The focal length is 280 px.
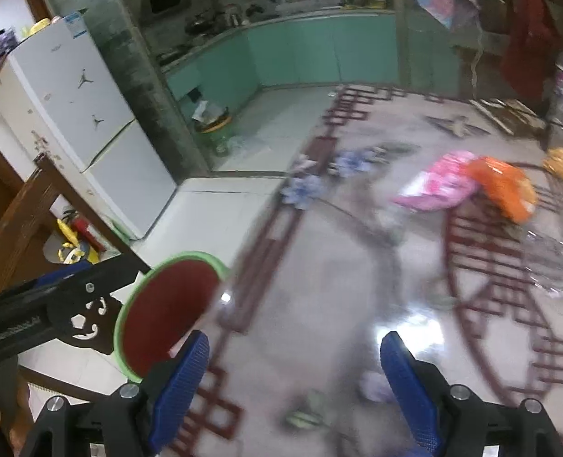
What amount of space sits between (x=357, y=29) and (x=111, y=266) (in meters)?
2.526

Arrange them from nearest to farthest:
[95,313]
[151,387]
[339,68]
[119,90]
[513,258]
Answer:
[151,387] → [513,258] → [95,313] → [119,90] → [339,68]

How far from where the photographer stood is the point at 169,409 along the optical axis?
71 millimetres

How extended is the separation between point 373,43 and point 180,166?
185.5 centimetres

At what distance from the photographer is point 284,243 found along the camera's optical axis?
34.3cm

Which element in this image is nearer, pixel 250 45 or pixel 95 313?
pixel 95 313

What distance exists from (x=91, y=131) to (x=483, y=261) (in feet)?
5.391

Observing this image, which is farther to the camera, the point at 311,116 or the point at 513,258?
the point at 311,116

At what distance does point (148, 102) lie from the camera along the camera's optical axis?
149.0 cm

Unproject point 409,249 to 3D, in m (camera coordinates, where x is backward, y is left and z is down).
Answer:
(-0.293, -0.144, 0.021)

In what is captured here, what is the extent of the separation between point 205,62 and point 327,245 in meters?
2.130

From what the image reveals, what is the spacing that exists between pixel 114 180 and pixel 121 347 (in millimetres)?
1293

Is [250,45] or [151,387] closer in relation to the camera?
[151,387]

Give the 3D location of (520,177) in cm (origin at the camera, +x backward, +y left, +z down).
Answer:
(-21.4, -25.1, -6.5)

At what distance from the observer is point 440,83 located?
92.2 centimetres

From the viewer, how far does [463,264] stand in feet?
0.863

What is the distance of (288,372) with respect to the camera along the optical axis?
241mm

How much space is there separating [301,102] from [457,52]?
1614 mm

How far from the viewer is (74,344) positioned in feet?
1.395

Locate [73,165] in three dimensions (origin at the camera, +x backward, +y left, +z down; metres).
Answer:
(-1.159, 1.099, -0.375)

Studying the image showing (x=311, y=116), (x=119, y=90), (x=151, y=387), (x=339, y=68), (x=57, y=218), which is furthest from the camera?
(x=339, y=68)

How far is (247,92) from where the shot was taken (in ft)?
8.140

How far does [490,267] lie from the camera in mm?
250
